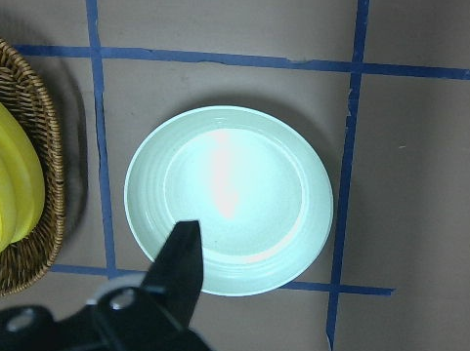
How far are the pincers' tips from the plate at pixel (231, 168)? approx. 11.4 inches
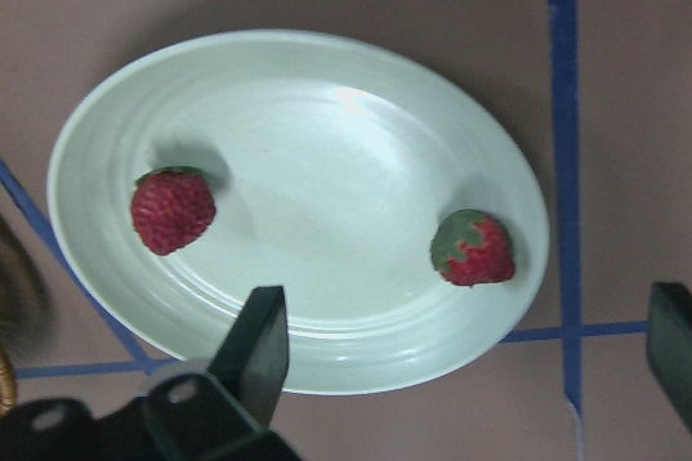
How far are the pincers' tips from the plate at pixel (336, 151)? approx. 3.7 inches
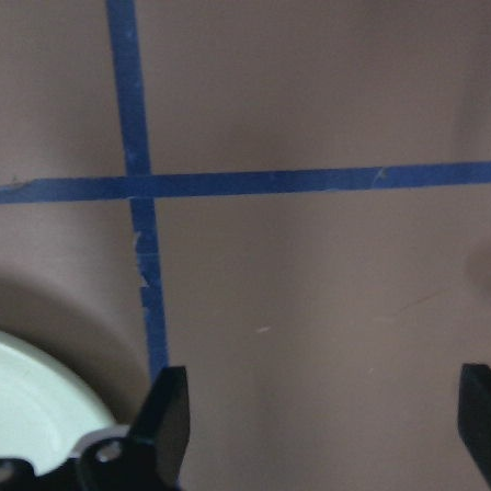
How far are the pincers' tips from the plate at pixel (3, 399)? approx. 6.4 inches
